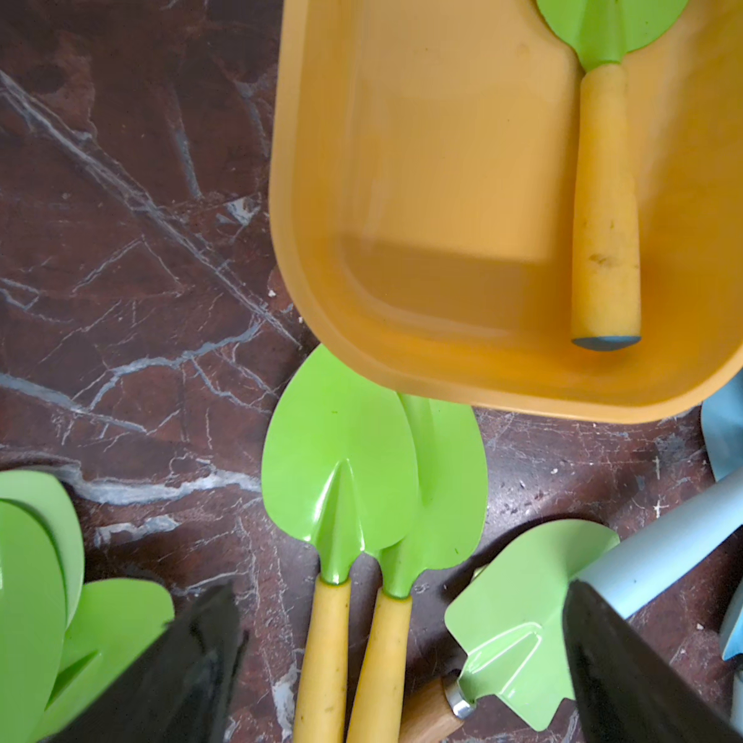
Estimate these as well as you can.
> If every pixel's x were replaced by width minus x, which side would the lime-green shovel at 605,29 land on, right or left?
Left.
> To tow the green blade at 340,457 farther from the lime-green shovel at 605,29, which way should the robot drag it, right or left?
Left.
